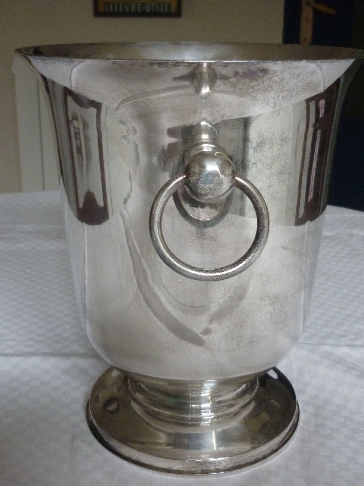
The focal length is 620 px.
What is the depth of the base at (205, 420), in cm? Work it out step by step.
Edge pixels: (87, 420), (298, 421)
Physical span ≈ 14.1 cm
Apparent span = √((298 − 87)² + (421 − 420)²) = 211 px
Distance = focal length × physical span / apparent span = 620 × 14.1 / 211 = 41.4 cm
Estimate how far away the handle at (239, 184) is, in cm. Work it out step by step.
Edge pixels: (149, 227), (269, 227)
Physical span ≈ 5.4 cm
Apparent span = 269 − 149 = 120 px
Distance = focal length × physical span / apparent span = 620 × 5.4 / 120 = 27.9 cm
